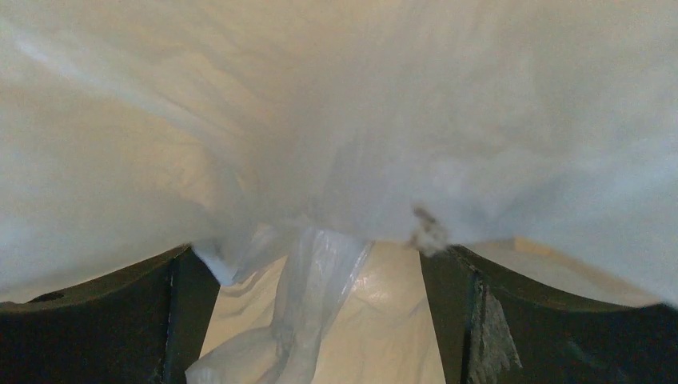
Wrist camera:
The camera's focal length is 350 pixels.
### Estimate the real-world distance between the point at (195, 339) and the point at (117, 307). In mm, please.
47 millimetres

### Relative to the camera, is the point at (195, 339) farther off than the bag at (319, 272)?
no

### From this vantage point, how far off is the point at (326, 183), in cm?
16 centimetres

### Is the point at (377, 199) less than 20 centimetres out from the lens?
yes

